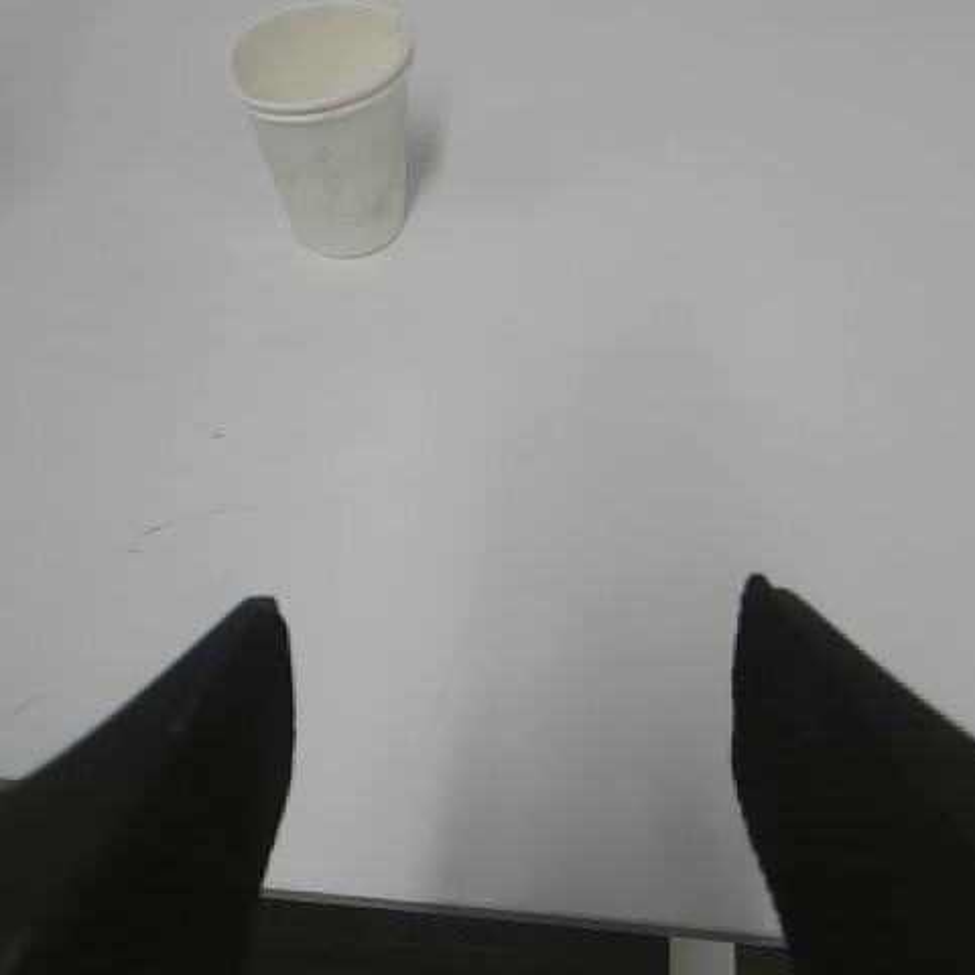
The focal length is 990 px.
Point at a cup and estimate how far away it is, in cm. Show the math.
Position in the image: (321, 70)
Edges: (254, 130), (405, 130)
Size in the image = 405 − 254 = 151 px
Physical size ≈ 6.1 cm
Depth = focal length × physical size ÷ size in the image = 990 × 6.1 ÷ 151 = 40.0 cm
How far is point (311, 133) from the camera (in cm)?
39.5
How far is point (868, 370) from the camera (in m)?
0.427
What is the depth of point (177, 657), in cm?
35.0
